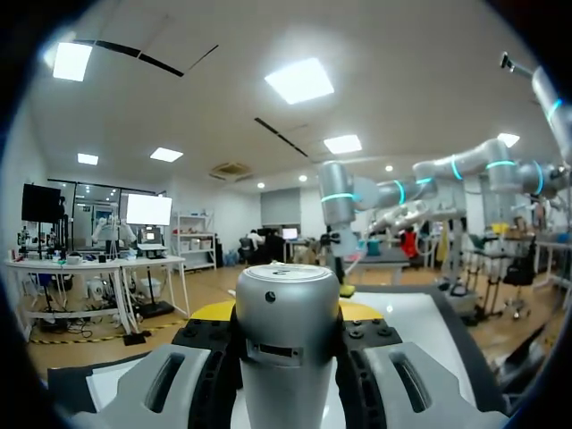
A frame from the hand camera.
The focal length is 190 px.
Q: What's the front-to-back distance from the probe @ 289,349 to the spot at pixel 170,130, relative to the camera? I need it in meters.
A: 2.25
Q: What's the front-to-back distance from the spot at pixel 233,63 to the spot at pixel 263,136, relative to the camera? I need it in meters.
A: 1.63
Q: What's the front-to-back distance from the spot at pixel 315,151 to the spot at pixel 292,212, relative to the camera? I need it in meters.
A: 1.97
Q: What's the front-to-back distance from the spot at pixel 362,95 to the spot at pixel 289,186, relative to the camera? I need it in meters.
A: 3.72
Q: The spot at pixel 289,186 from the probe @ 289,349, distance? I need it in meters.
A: 5.61
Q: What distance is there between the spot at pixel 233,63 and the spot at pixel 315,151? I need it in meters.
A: 2.53
